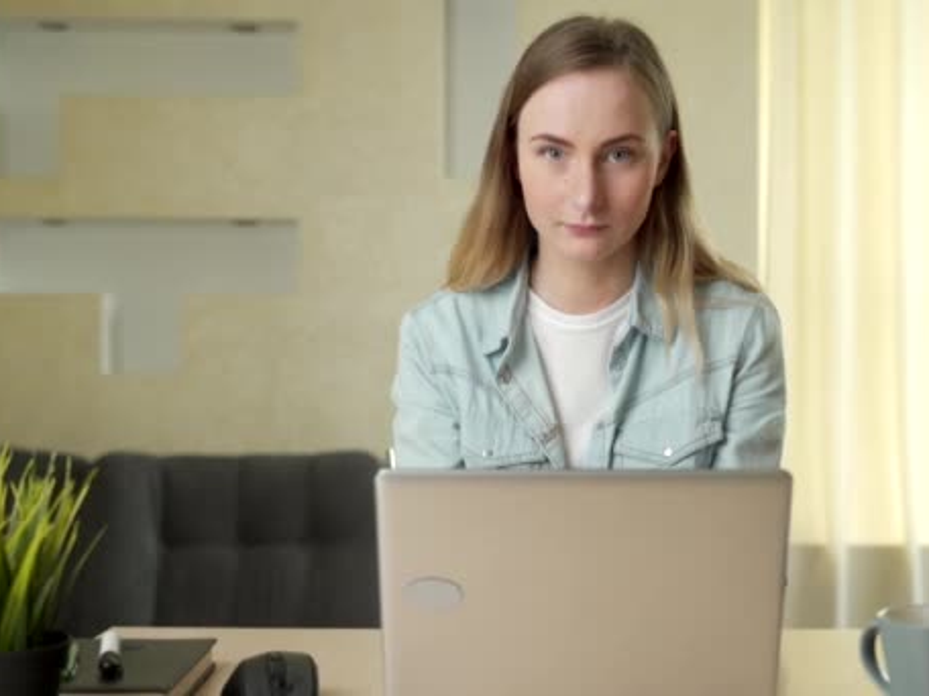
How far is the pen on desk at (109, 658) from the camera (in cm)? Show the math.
Opposite edges: (108, 629), (110, 682)
Actual span ≈ 4.4 cm
Span in the image = √((110 − 108)² + (682 − 629)²) = 53 px
Focal length ≈ 2710 px
Depth = focal length × actual span ÷ span in the image = 2710 × 4.4 ÷ 53 = 225.0 cm
